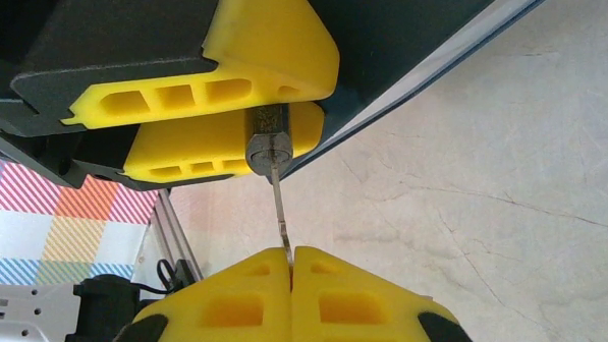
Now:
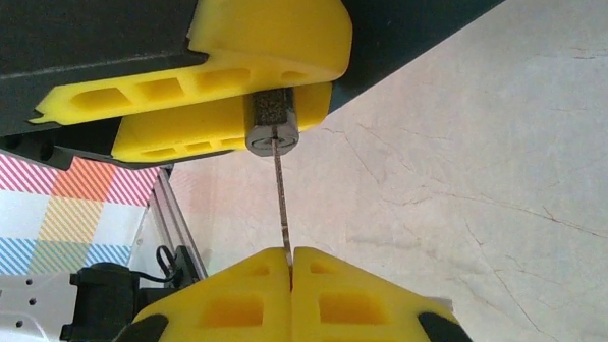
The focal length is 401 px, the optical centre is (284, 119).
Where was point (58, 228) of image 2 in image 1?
[61, 248]
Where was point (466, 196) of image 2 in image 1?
[438, 188]
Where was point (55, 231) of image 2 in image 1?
[58, 251]
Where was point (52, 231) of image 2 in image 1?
[55, 251]
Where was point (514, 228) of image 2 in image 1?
[480, 213]
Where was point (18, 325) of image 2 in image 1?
[24, 334]
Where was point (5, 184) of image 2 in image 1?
[10, 205]
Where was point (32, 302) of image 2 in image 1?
[37, 312]
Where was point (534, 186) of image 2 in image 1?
[496, 174]
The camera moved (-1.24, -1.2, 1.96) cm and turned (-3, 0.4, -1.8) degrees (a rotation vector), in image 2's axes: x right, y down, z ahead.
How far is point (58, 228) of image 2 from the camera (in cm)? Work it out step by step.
Match in image 1: (61, 248)
Lens distortion: small
Without the rotation = (61, 248) rotated by (3, -0.4, 1.8) degrees = (57, 219)
Disparity in y = 219 − 228 = -9 px, too small to triangulate
Depth by eye ≈ 68.8 cm
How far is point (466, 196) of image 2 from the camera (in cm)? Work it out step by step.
Match in image 1: (438, 188)
Lens distortion: small
Without the rotation = (438, 188) rotated by (3, -0.4, 1.8) degrees = (432, 171)
Disparity in x = 432 − 466 = -34 px
Pixels from centre = 432 − 284 = 148 px
Depth = (focal length × move right − pixels from centre × move ahead) / disparity = (401 × (-1.24) − 148 × 1.96) / (-34) = (-497.24 − 290.08) / (-34) = -787.32 / (-34) = 23.2 cm
